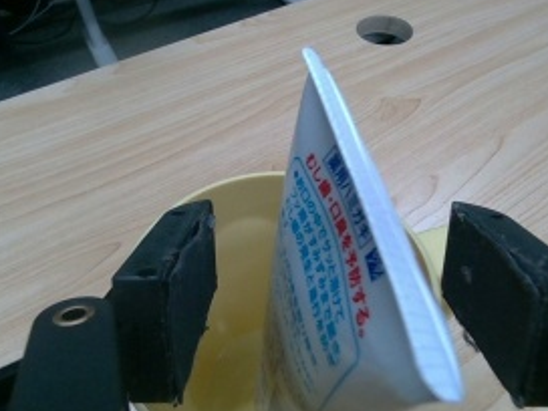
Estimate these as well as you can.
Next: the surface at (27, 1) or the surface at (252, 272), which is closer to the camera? The surface at (252, 272).
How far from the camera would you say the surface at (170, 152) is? 29.5 cm.
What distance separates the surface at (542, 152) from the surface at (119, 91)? 30.5 cm.
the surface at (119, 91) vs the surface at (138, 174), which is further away The surface at (119, 91).
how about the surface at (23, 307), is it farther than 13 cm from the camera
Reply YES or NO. YES.
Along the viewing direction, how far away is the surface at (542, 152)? 28.4 cm.
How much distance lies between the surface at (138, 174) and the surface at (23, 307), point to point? 10.1 cm.
